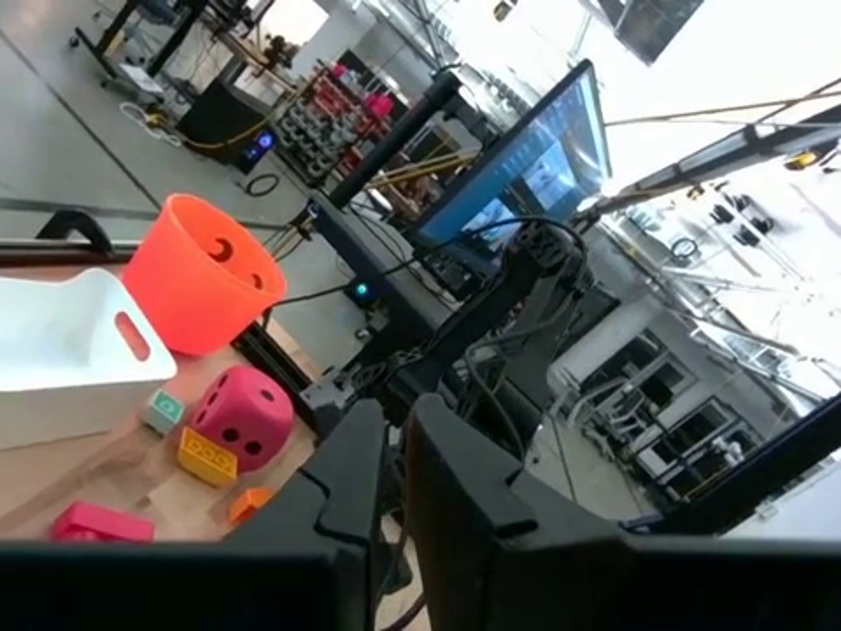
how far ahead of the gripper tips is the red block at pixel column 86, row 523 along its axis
0.221 metres

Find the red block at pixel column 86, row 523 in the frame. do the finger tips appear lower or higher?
higher

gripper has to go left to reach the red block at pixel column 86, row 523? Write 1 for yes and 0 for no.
1

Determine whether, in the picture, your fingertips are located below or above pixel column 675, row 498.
above

